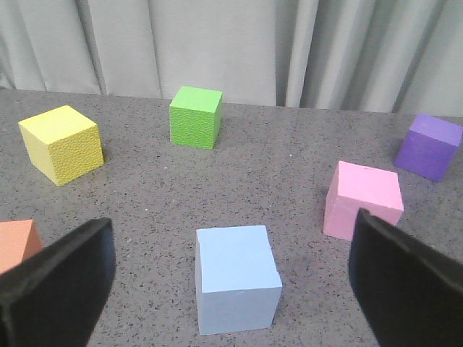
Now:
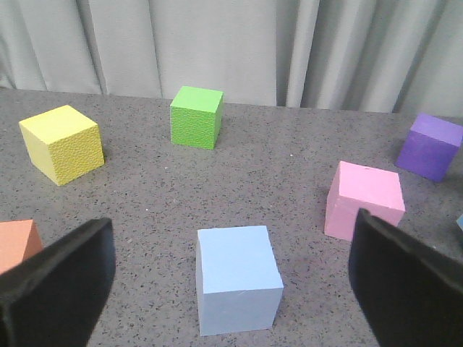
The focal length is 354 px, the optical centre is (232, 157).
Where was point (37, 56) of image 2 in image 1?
[36, 57]
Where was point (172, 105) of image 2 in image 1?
[172, 105]
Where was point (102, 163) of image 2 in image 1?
[101, 163]
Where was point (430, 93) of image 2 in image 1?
[429, 93]
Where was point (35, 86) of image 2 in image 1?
[35, 86]
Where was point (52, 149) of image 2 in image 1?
[52, 149]
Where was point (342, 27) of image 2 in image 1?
[341, 27]
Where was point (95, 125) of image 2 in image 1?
[94, 125]
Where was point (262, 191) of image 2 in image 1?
[262, 191]
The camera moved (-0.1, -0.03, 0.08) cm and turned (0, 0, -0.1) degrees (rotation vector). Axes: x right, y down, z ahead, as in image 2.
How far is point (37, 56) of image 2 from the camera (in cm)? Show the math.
Same point in image 1: (36, 57)
Lens distortion: small
Corrected for the turn = (36, 57) rotated by (0, 0, 0.1) degrees = (36, 57)
Shift in x = 36 - 37 = -1 px, too small to triangulate
Depth ~ 54.7 cm
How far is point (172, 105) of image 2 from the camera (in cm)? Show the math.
Same point in image 1: (172, 105)
Lens distortion: small
Corrected for the turn = (172, 105) rotated by (0, 0, 0.1) degrees = (172, 105)
Shift in x = 172 - 172 = 0 px, too small to triangulate
Depth ~ 45.9 cm
